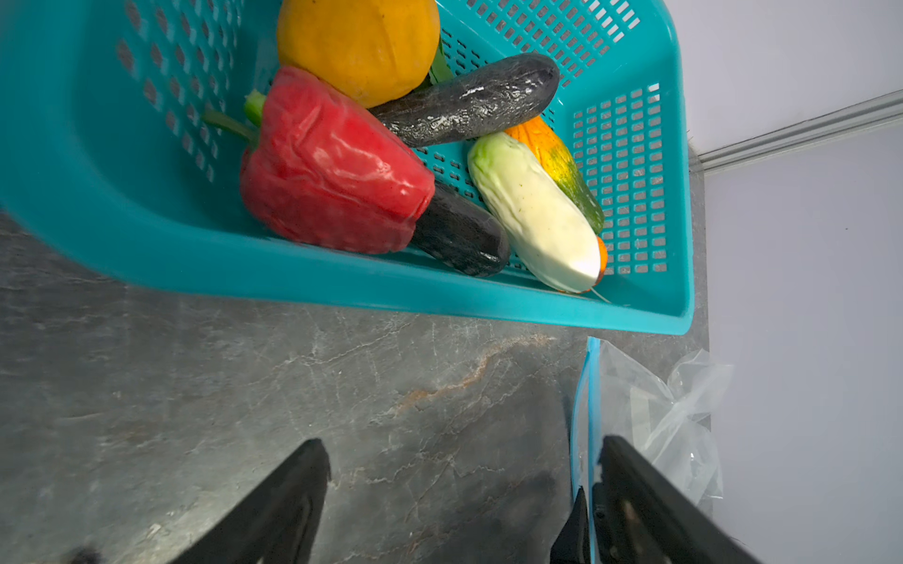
Q1. If this image had been mistakenly mirrored left-to-right, on which side of the dark aubergine at 496,97 would the red pepper at 336,186 appear, right or left?
A) right B) left
A1. A

Q2. To make 'the dark aubergine at 496,97 is ___ the camera than the red pepper at 336,186' true, which would you put in the blank, closer to or farther from?
A) closer to B) farther from
A2. B

Q3. A point one quarter of the way from the dark aubergine at 496,97 toward the red pepper at 336,186 lies on which side of the dark aubergine at 496,97, left or right?
A) right B) left
A3. B

Q4. Moving straight from the camera at a steady speed, which of the red pepper at 336,186 or the dark aubergine at 496,97 would be reached sooner?
A) the dark aubergine B) the red pepper
A4. B

